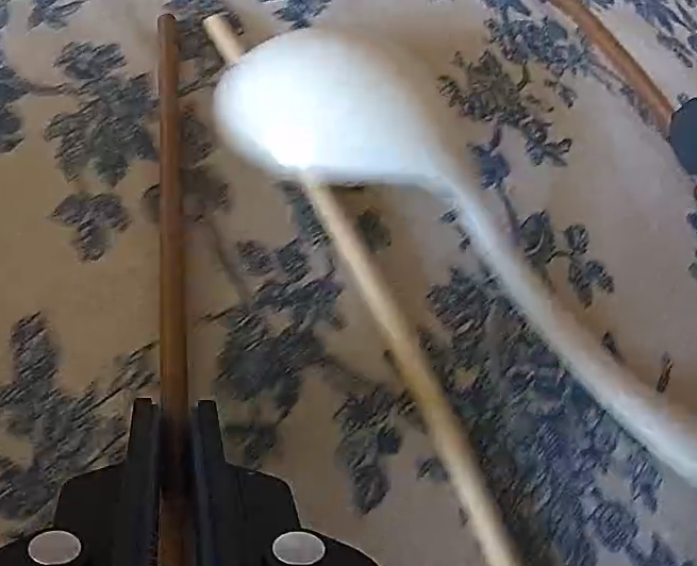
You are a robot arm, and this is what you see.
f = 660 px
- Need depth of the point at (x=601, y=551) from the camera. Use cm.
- 13.7 cm
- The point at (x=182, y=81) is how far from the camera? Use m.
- 0.169 m
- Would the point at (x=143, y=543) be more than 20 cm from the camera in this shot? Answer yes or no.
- no
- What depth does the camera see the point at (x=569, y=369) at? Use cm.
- 15.5 cm
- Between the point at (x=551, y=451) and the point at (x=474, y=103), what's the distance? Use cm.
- 10.1 cm
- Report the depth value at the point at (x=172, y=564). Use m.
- 0.114 m
